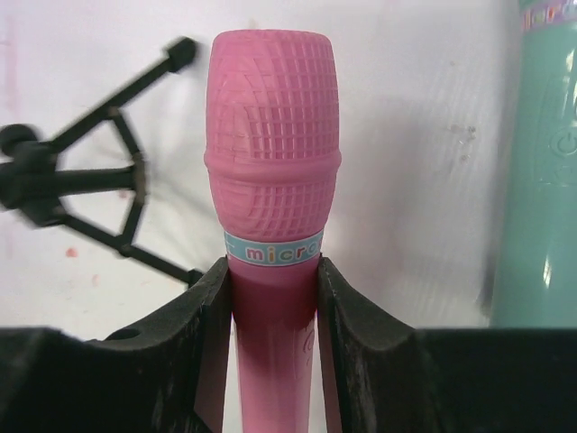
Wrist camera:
<question>Is the spot at (126, 267) more than 70 cm from where the picture was taken? True or false?</question>
<answer>False</answer>
<question>What margin of depth does the spot at (178, 139) have over the spot at (269, 138)? Give it in cm.</question>
<answer>14.8 cm</answer>
<question>In this picture, how far from the camera is the spot at (109, 177)? Give it in cm.</question>
<answer>21.5 cm</answer>
<question>Camera-to-spot at (180, 152) range? Give it in cm.</question>
<answer>24.5 cm</answer>
<question>I'm wondering how far the spot at (269, 138) is from the spot at (41, 251). Give it in cm.</question>
<answer>33.5 cm</answer>
<question>From the camera, how far is the spot at (41, 251)? Give it in cm.</question>
<answer>33.2 cm</answer>
<question>In this picture, how far from the camera is the spot at (399, 214)? Give it in cm.</question>
<answer>19.0 cm</answer>
